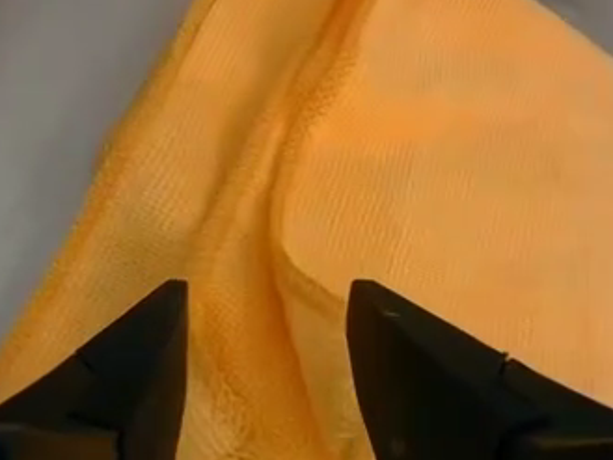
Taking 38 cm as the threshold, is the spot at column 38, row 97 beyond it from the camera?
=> no
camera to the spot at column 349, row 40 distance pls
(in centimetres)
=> 18.9 cm
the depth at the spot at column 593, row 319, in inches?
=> 7.4 in
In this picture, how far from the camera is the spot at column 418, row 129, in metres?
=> 0.191 m
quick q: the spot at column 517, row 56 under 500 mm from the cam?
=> yes
